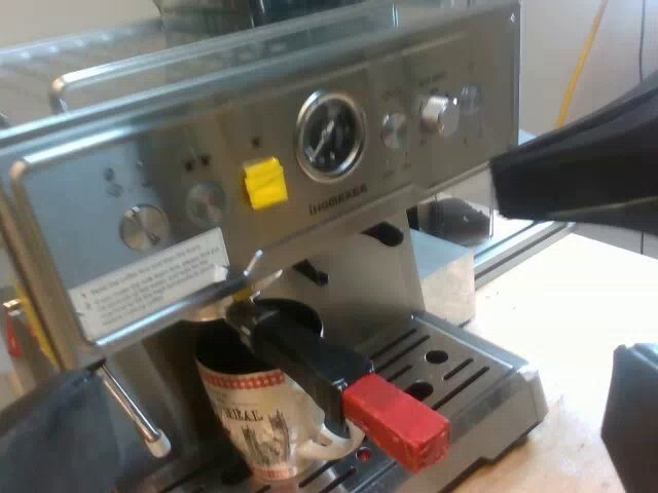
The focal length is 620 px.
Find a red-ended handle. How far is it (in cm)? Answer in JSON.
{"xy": [407, 430], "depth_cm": 25.3}
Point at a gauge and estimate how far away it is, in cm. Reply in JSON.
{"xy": [330, 138], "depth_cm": 31.1}
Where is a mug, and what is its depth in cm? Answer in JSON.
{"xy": [265, 413], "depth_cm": 37.6}
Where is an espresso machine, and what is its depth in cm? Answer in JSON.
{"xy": [195, 177], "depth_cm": 26.8}
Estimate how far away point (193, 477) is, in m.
0.432
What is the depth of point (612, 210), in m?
0.218
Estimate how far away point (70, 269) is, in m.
0.244
